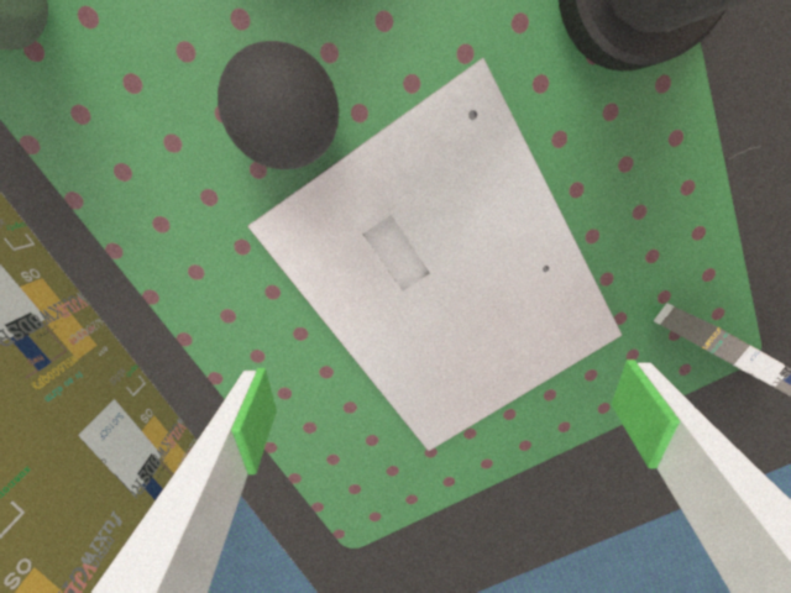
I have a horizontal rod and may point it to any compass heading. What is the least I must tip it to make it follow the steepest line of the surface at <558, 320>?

0°

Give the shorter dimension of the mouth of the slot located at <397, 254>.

21 millimeters

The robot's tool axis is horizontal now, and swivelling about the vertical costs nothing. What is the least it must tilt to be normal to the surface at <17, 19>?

5°

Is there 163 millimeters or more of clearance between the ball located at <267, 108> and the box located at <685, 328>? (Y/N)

Y

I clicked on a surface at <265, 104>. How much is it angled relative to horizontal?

6°

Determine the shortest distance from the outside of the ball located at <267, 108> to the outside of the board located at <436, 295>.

12 millimeters

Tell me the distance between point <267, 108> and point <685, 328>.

278 millimeters

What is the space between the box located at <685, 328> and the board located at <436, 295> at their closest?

28 millimeters

